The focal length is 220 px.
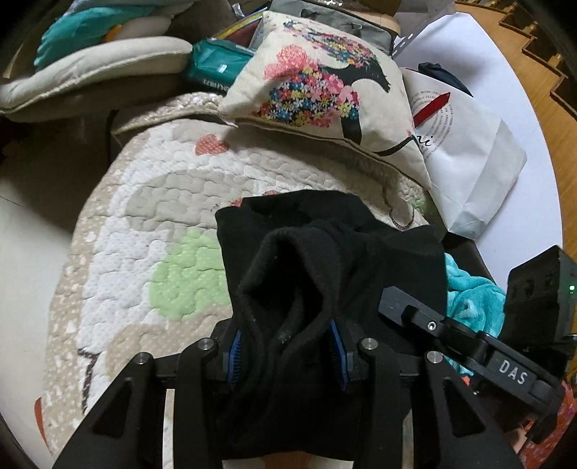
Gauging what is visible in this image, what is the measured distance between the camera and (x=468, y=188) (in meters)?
0.383

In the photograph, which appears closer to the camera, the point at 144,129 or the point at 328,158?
the point at 144,129

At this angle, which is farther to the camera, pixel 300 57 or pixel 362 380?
pixel 300 57

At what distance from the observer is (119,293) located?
0.143 m

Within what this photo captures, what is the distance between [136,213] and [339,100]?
0.933ft

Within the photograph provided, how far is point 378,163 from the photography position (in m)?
0.424

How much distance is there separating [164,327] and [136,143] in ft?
0.805

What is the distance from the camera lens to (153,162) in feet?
0.721

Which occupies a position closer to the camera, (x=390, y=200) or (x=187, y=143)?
(x=187, y=143)

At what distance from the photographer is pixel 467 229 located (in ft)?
1.421

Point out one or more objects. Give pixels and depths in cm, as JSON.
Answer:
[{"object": "white paper bag", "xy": [465, 144], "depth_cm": 35.5}, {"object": "teal towel", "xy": [472, 299], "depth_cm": 30.9}, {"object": "quilted heart-patterned bedspread", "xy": [144, 231], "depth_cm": 18.0}, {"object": "floral cushion", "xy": [325, 94], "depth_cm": 24.6}, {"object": "black pants", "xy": [325, 260], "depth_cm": 10.7}]

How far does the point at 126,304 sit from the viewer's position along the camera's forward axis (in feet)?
0.466

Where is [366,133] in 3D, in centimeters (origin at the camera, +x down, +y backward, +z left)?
(-15.7, -27.8, -11.2)

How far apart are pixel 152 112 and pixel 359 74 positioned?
12.77 inches

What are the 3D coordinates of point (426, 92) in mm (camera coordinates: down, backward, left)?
(-365, -366, -335)

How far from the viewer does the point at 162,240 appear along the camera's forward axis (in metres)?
0.185

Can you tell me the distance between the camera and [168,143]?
240 mm

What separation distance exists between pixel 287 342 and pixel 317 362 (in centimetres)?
2.0
